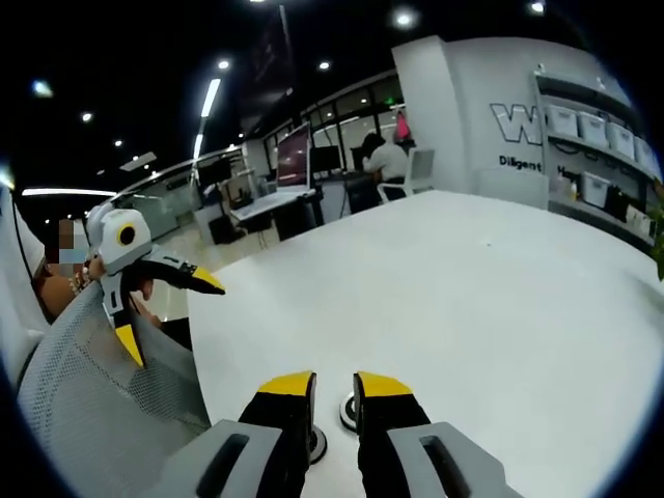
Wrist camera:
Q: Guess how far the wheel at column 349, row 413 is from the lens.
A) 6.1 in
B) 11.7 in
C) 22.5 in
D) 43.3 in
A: A
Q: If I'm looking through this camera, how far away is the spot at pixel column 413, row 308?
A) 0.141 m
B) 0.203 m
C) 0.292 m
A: C
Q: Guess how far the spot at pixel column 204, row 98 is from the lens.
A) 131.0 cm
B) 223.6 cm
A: B
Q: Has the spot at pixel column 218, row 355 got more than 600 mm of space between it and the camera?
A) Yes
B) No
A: B
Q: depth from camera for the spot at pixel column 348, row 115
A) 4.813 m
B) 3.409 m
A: B
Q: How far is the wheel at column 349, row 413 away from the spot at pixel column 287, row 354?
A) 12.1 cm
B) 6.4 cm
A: A
